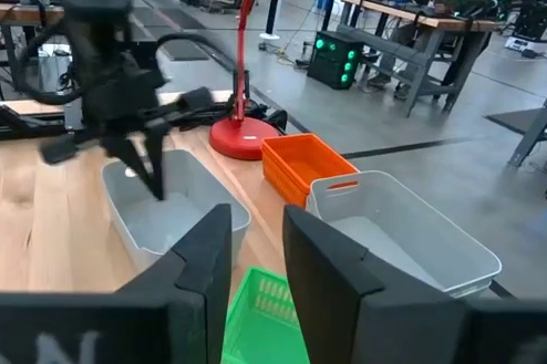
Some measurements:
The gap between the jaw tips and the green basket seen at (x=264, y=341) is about 0.328 m.
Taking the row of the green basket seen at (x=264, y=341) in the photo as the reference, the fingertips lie above it.
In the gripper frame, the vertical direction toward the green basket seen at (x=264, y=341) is down.
